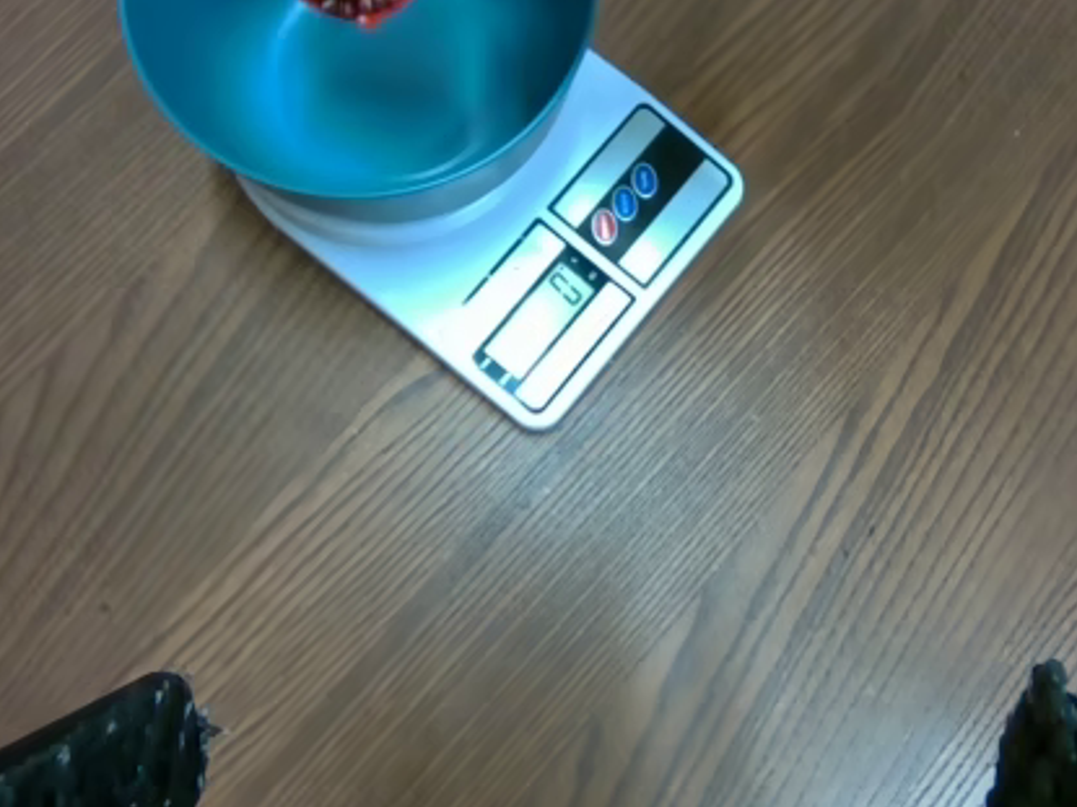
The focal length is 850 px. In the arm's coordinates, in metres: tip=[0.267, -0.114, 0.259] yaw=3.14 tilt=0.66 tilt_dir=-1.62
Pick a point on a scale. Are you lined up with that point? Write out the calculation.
Scale: pixel (525, 278)
Where the gripper would land if it went straight down: (586, 631)
Error right in the picture ~ -0.028 m
Error up in the picture ~ 0.148 m
Picture right, in the arm's axes = (cos(yaw), sin(yaw)) = (cos(3.14), sin(3.14)) = (-1.000, 0.002)
Picture up, in the arm's axes = (-sin(yaw), cos(yaw)) = (-0.002, -1.000)
Move = error right * picture right + error up * picture up = -0.028 * (-1.000, 0.002) + 0.148 * (-0.002, -1.000) = (0.028, -0.148) m
Target = tip + move = (0.267, -0.114) + (0.028, -0.148) = (0.295, -0.262) m
Length of the move = sqrt(0.028**2 + (-0.148)**2) = 0.151 m
Lined up (within 0.02 m)? 0.151 >= 0.02, so no
